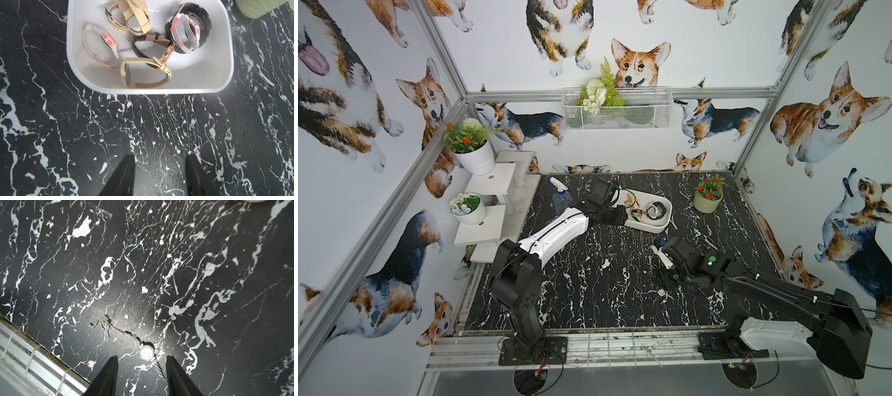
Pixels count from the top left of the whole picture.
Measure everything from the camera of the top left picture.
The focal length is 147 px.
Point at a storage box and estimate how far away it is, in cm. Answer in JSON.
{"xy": [217, 78], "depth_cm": 25.2}
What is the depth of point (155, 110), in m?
0.25
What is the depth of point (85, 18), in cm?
22.2
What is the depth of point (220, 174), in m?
0.28
